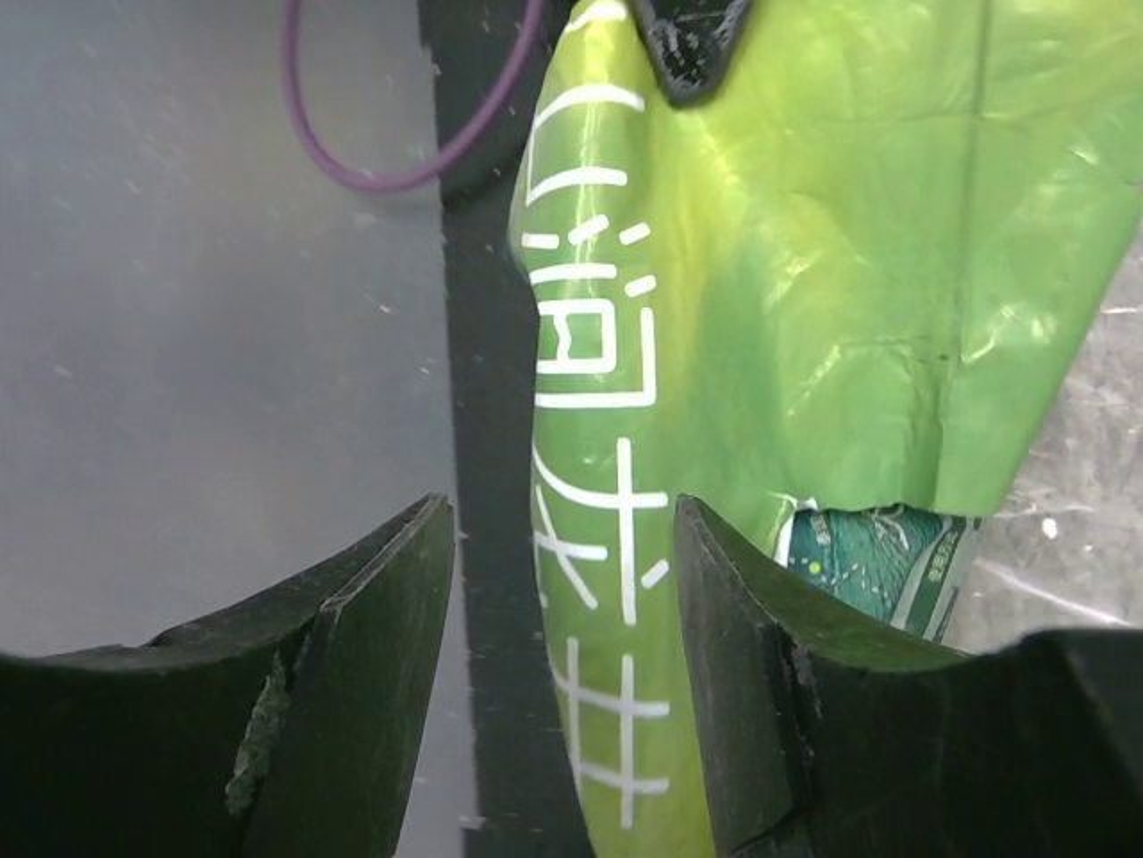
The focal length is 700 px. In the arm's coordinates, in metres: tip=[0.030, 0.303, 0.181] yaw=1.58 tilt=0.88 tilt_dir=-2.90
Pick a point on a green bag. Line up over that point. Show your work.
Green bag: pixel (818, 285)
Where the gripper would land: (580, 502)
Error right in the image: about 0.053 m
Error up in the image: about 0.054 m
Image right, in the arm's axes = (cos(yaw), sin(yaw)) = (cos(1.58), sin(1.58)) = (-0.009, 1.000)
Image up, in the arm's axes = (-sin(yaw), cos(yaw)) = (-1.000, -0.009)
Move = error right * image right + error up * image up = 0.053 * (-0.009, 1.000) + 0.054 * (-1.000, -0.009) = (-0.054, 0.053) m
New position = tip + move = (0.030, 0.303) + (-0.054, 0.053) = (-0.024, 0.356) m
Length of the move = sqrt((-0.054)^2 + 0.053^2) = 0.076 m
Lined up before moving (within 0.02 m)? 0.076 >= 0.02, so no
